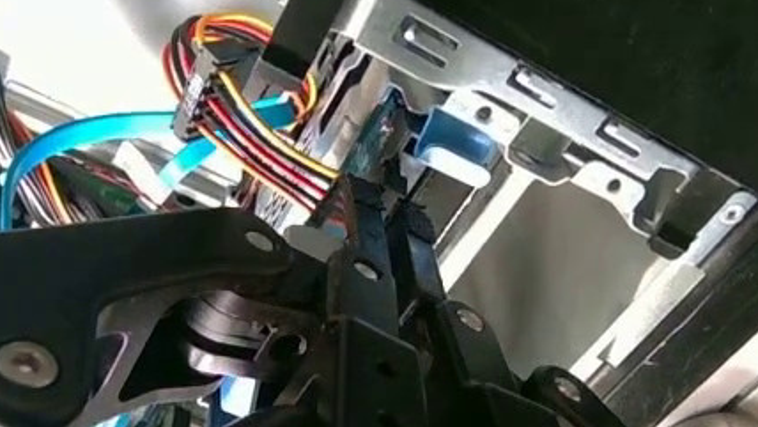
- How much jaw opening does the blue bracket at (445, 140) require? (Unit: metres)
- 0.012 metres.
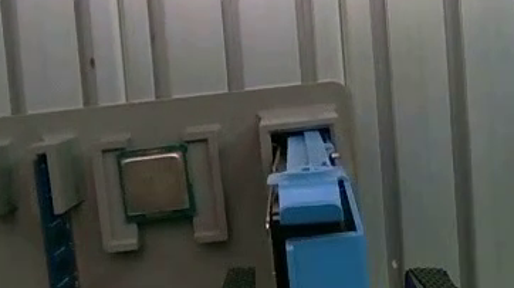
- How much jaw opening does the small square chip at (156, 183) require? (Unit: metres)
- 0.036 metres.
